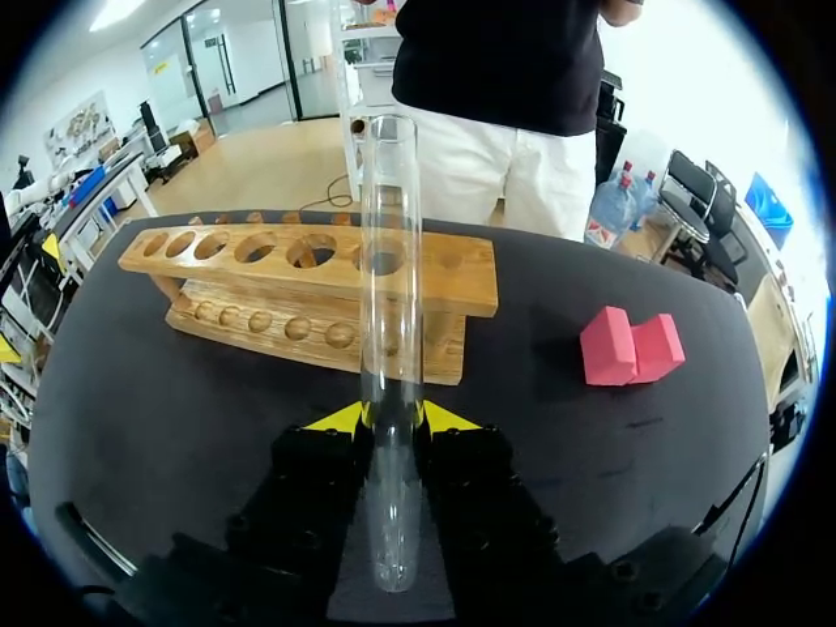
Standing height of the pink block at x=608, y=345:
3.9 cm.
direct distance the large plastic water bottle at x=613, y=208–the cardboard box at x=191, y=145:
424.6 cm.
